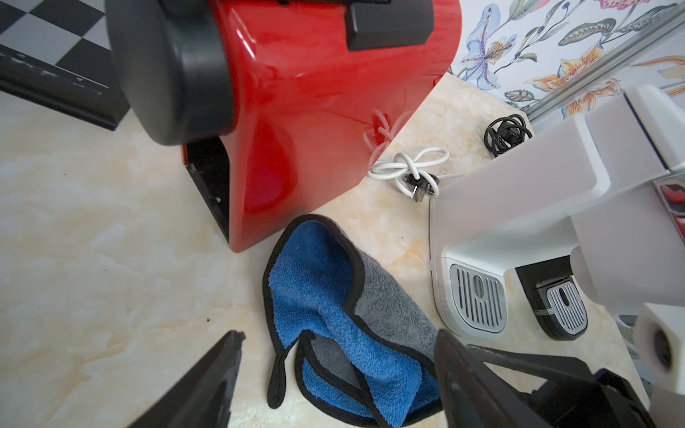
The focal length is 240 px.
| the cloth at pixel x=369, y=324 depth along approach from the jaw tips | 5.5 cm |
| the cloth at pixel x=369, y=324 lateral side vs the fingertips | Right |
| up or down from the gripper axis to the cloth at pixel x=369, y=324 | Down |
